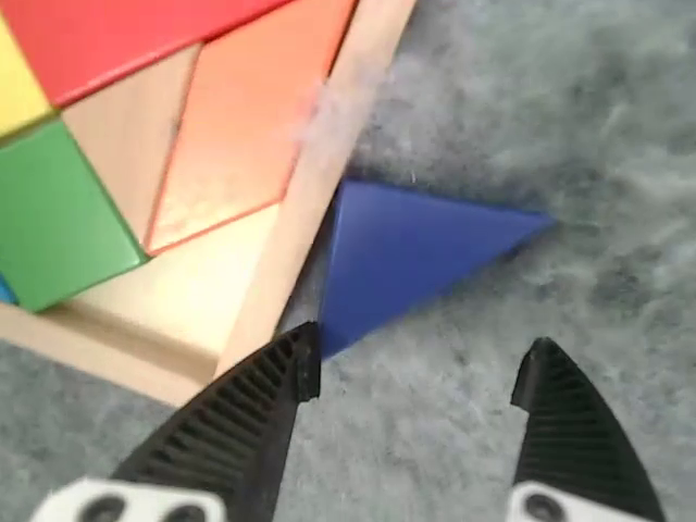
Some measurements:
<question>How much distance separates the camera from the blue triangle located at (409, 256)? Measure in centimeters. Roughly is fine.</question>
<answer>about 11 centimeters</answer>
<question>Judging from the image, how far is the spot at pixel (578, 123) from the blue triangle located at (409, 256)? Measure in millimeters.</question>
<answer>about 47 millimeters</answer>
